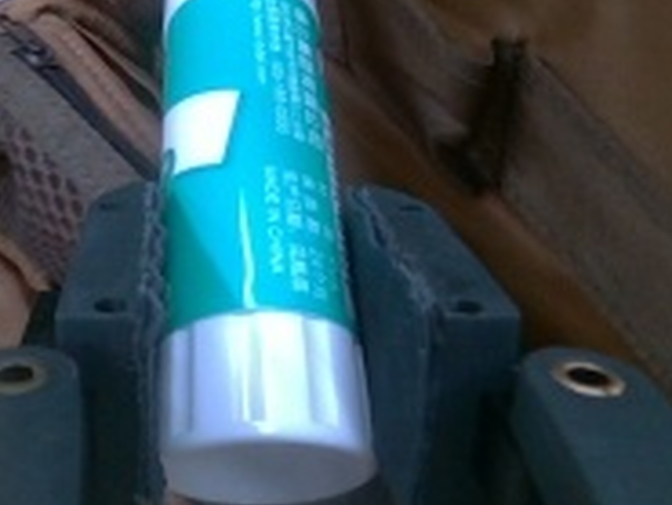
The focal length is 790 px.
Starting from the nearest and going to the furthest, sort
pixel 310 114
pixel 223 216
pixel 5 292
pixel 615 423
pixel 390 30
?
pixel 615 423 < pixel 223 216 < pixel 310 114 < pixel 390 30 < pixel 5 292

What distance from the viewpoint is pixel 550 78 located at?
133 mm

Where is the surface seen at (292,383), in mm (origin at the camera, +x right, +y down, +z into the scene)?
(-5, 14, 86)

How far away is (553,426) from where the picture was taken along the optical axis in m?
0.069

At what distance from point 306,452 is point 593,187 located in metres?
0.076

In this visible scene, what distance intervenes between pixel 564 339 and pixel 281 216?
0.261 ft

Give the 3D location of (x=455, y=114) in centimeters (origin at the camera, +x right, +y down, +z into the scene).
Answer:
(2.1, -2.6, 15.2)

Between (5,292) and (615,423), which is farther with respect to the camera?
(5,292)

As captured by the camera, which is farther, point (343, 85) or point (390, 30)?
point (343, 85)

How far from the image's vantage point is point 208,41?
128mm

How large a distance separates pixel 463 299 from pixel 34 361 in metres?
0.041

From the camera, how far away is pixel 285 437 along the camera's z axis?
83mm

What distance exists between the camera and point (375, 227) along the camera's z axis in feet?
0.319

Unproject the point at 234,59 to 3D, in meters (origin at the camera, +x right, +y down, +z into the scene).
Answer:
(-0.016, -0.030, 0.122)

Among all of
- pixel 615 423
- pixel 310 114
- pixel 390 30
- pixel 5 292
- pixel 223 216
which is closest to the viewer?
pixel 615 423

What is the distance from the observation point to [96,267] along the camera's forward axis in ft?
0.263

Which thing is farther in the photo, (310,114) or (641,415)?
(310,114)

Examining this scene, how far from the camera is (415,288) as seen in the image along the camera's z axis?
0.084m

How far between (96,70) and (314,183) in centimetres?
8.6

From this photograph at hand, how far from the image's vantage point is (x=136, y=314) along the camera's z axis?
0.241 ft

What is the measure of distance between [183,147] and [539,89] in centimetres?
6.0

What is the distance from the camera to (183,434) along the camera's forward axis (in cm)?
8.4

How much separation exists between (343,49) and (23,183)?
7.4cm
